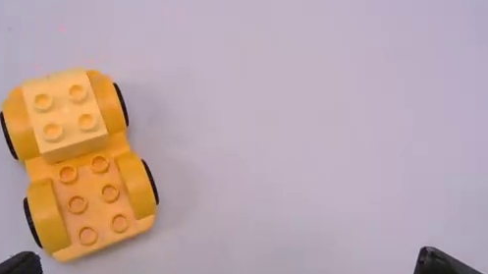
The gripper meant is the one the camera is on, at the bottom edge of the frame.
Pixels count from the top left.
Question: With 8 in more along my pointing direction, would I still be short of the paler yellow block? Return a boolean.
Answer: false

Question: Does aligning the hand with the paler yellow block involve moving right? Return a boolean.
Answer: false

Question: If the gripper were to line up with the car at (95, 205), would it shift left or right?
Answer: left

